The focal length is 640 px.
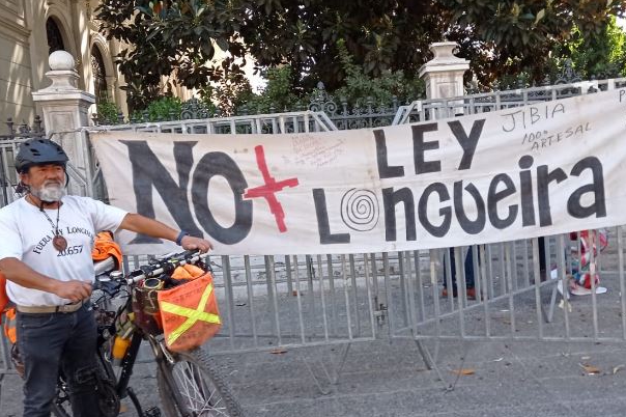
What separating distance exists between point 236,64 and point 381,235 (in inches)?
344

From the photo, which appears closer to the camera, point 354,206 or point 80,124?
point 354,206

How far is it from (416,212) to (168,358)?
1790 mm

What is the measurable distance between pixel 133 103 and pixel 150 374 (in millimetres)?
7157

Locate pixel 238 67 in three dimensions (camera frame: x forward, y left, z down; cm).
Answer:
(1190, 137, -260)

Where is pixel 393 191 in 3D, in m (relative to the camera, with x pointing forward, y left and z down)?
(4.19, -0.53, -0.11)

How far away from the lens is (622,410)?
393 cm

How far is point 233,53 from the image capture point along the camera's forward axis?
1073 centimetres

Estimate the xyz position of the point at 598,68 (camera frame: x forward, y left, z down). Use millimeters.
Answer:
(10246, -4639, -2265)

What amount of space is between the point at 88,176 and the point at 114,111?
15.6ft

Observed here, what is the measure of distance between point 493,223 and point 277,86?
533 centimetres

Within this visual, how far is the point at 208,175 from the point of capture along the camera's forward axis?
4337mm

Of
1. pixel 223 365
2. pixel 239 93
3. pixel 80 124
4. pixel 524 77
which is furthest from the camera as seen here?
pixel 239 93

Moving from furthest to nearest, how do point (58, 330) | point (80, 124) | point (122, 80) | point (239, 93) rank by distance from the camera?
1. point (122, 80)
2. point (239, 93)
3. point (80, 124)
4. point (58, 330)

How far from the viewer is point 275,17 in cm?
972

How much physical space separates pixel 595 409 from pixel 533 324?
1.86m

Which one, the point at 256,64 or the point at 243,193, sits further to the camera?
the point at 256,64

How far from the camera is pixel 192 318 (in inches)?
128

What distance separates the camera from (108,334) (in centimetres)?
389

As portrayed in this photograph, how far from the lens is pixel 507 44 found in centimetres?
824

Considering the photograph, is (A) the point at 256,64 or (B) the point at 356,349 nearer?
(B) the point at 356,349

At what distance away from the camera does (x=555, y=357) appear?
4914mm

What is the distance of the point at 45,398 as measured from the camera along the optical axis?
3514mm
